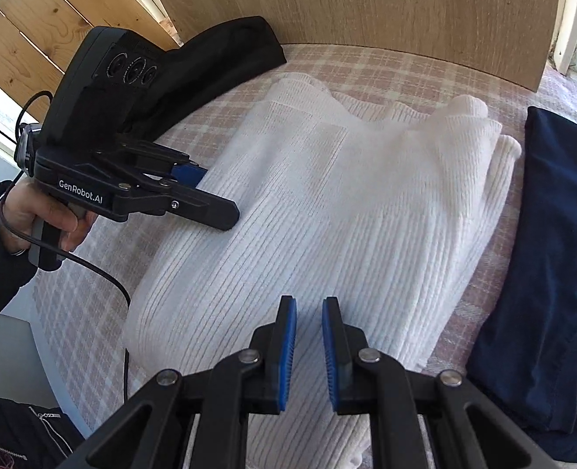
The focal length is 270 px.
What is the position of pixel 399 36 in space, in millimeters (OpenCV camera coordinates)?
(117, -219, 218)

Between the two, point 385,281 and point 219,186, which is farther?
point 219,186

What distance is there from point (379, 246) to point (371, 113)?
0.145 m

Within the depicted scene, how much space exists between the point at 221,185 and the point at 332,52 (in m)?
0.226

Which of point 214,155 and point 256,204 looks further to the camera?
point 214,155

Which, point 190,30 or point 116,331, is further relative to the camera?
point 190,30

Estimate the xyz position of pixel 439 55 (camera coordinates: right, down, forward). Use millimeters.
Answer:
(159, -196, 209)

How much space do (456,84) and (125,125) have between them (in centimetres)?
40.5

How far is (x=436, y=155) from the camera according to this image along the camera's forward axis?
13.8 cm

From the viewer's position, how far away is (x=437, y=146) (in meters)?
0.140

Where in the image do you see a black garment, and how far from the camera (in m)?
(220, 61), 0.289 m

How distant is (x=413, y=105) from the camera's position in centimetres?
20.6

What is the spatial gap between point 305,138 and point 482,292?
16.5cm

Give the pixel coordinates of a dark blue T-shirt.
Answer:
(570, 292)

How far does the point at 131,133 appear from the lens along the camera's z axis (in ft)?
1.017

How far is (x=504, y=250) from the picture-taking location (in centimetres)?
14.1

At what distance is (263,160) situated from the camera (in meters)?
0.186

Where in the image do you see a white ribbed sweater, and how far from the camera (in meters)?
(351, 214), 0.152 meters

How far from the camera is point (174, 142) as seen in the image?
0.309m

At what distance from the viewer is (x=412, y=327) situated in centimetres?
10.6
